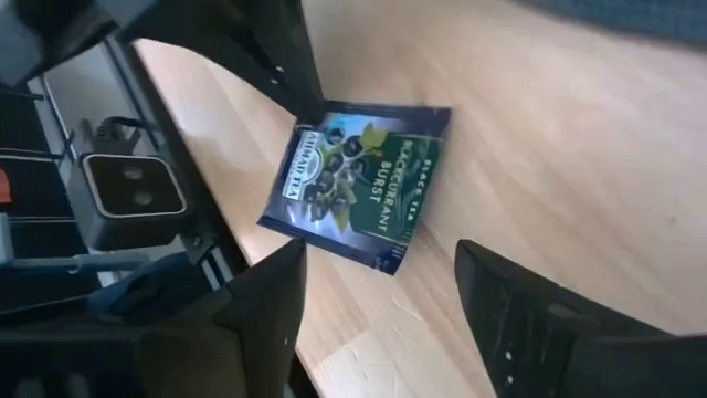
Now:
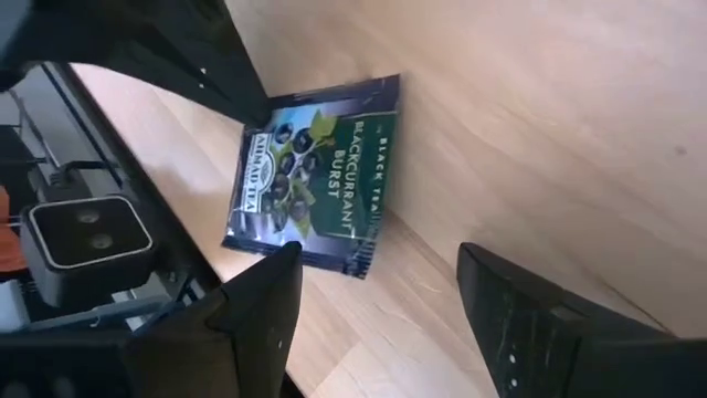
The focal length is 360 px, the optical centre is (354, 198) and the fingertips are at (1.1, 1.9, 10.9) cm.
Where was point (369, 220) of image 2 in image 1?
[403, 227]
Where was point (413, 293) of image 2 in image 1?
[428, 295]
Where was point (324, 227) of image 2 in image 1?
[361, 225]
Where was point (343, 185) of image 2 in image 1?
[384, 192]
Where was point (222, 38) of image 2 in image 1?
[299, 41]
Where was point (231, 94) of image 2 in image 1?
[297, 94]
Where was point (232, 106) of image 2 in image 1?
[296, 105]
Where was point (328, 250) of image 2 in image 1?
[361, 245]
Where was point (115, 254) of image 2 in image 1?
[153, 212]
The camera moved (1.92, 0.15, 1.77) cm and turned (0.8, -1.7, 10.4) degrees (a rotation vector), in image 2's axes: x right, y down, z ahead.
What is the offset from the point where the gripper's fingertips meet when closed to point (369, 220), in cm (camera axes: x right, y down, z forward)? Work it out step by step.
Match in image 1: (403, 227)
Lens distortion: small
With the camera's turn undone = (403, 227) rotated by (-0.8, 1.7, -10.4) degrees = (419, 222)
Parallax in x = 419 − 369 = 50 px
Pixels from centre = 419 − 354 = 65 px
Depth = (focal length × move right − pixels from centre × move ahead) ÷ parallax = (360 × 1.92 − 65 × 1.77) ÷ 50 = (691.2 − 115.05) ÷ 50 = 576.15 ÷ 50 = 11.5 cm
Right of the camera = (x − centre x) × depth ÷ focal length = (369 − 354) × 11.5 ÷ 360 = 0.5 cm
Down from the camera = (y − centre y) × depth ÷ focal length = (220 − 198) × 11.5 ÷ 360 = 0.7 cm
Offset = (right, down, depth) − fingertips = (0.5, 0.7, 11.5) − (1.1, 1.9, 10.9) = (-0.6, -1.2, 0.6) cm
Would closing now pinch that exact spot? maybe
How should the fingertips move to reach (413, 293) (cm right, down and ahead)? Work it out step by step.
Match in image 1: (428, 295)
Lens distortion: small
With the camera's turn undone = (428, 295) rotated by (-0.8, 1.7, -10.4) degrees = (456, 285)
Parallax in x = 456 − 413 = 43 px
Pixels from centre = 456 − 354 = 102 px
Depth = (focal length × move right − pixels from centre × move ahead) ÷ parallax = (360 × 1.92 − 102 × 1.77) ÷ 43 = (691.2 − 180.54) ÷ 43 = 510.66 ÷ 43 = 11.9 cm
Right of the camera = (x − centre x) × depth ÷ focal length = (413 − 354) × 11.9 ÷ 360 = 2.0 cm
Down from the camera = (y − centre y) × depth ÷ focal length = (293 − 198) × 11.9 ÷ 360 = 3.1 cm
Offset = (right, down, depth) − fingertips = (2.0, 3.1, 11.9) − (1.1, 1.9, 10.9) = (0.9, 1.2, 1.0) cm
Would closing now pinch that exact spot? maybe
